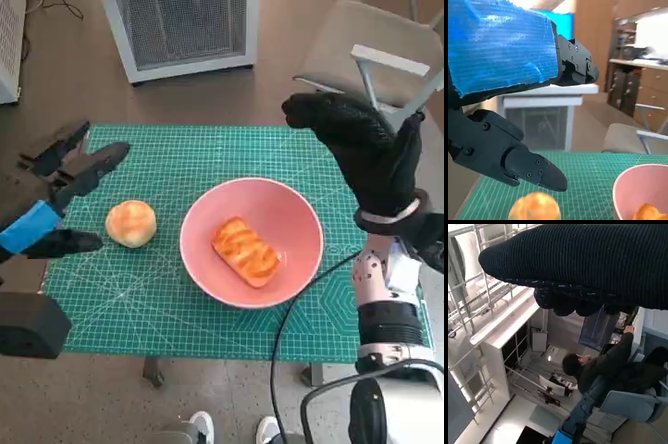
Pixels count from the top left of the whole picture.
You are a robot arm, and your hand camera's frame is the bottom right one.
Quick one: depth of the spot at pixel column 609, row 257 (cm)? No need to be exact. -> 6 centimeters
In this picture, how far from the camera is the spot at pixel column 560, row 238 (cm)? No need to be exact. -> 7 centimeters
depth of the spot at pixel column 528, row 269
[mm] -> 76 millimeters
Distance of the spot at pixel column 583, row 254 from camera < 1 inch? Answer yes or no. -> no
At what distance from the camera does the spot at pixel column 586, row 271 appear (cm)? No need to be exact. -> 7 centimeters
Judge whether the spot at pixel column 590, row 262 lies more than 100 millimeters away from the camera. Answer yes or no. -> no
